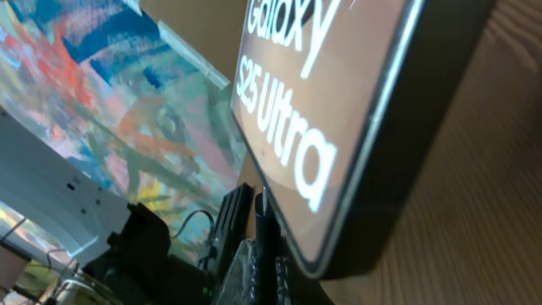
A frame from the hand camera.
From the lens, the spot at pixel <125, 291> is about 31.1 centimeters away.
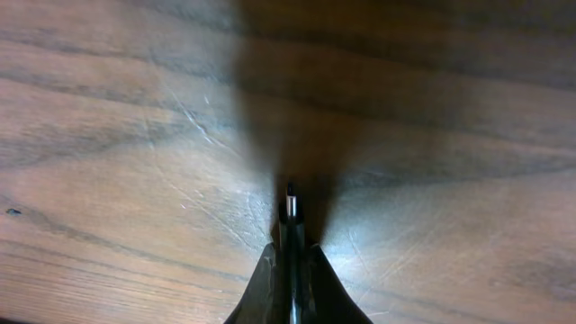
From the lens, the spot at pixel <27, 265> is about 13.7 centimeters away.
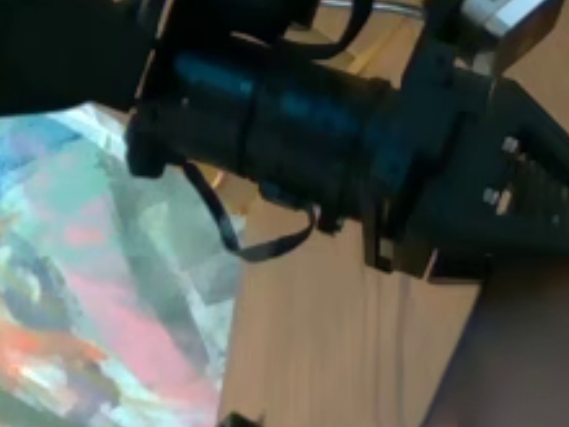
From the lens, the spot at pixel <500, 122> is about 30.3 centimeters away.
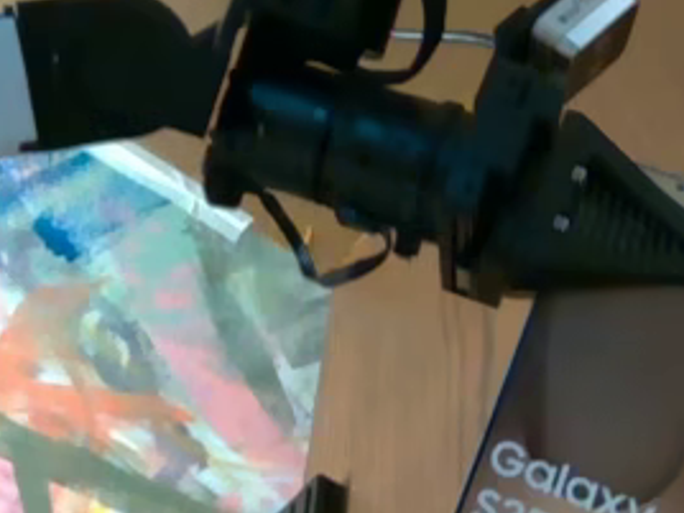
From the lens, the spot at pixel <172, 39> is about 30.4 centimeters away.
